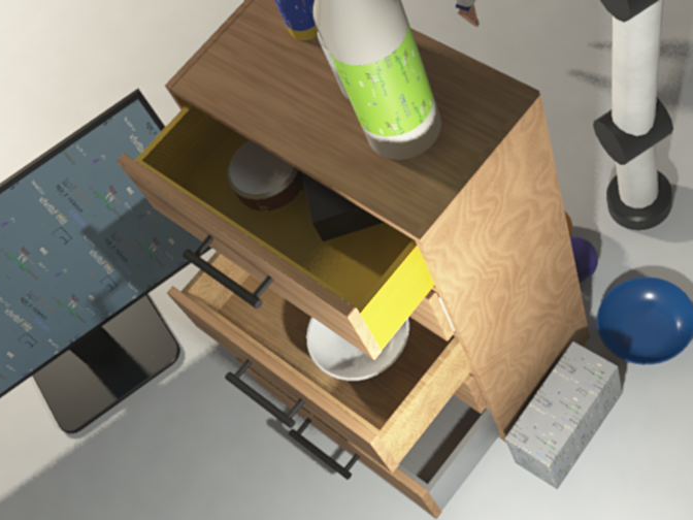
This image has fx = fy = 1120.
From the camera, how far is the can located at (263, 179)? About 1.23 meters.
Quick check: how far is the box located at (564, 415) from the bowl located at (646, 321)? About 0.22 meters.
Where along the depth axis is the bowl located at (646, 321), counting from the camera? About 1.56 meters.
